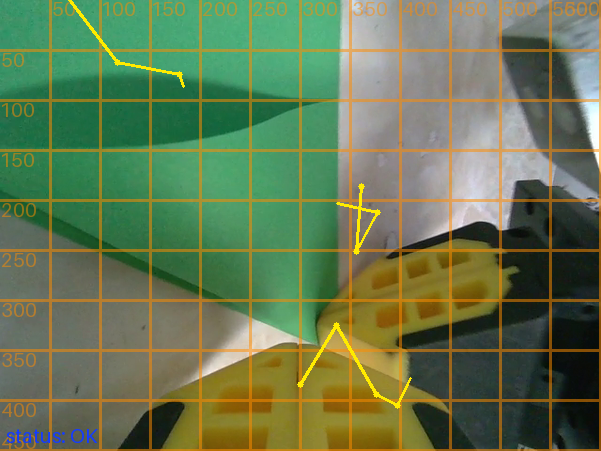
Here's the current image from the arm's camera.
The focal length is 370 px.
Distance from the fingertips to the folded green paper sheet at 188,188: 2 inches.
